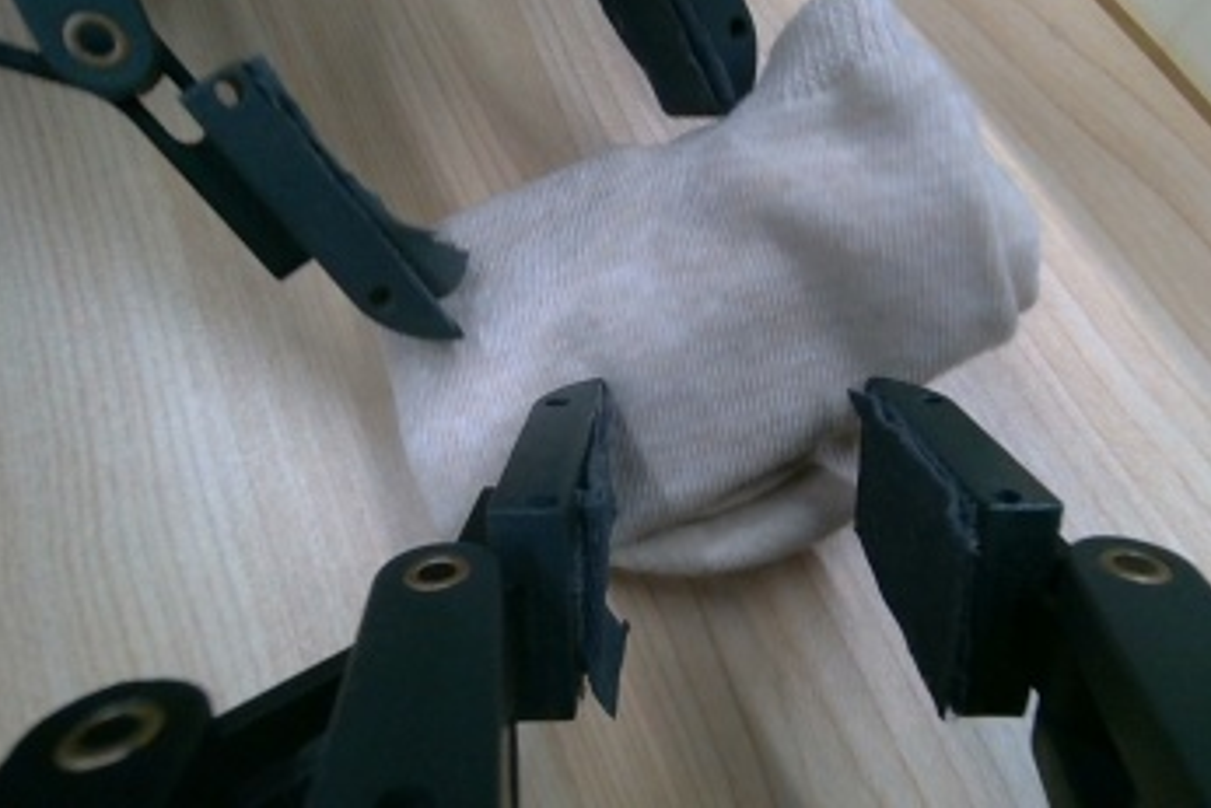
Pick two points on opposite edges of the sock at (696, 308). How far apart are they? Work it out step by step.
Physical size ≈ 5.6 cm
Endpoints: (602, 155), (831, 527)
Size in the image = √((831 − 602)² + (527 − 155)²) = 437 px
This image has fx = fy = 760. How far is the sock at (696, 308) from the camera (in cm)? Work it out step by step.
Distance = focal length × physical size / size in the image = 760 × 5.6 / 437 = 9.7 cm
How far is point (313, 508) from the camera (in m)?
0.119
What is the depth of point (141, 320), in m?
0.129
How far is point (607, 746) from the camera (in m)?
0.108
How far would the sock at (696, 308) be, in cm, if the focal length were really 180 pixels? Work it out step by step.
Distance = focal length × physical size / size in the image = 180 × 5.6 / 437 = 2.3 cm
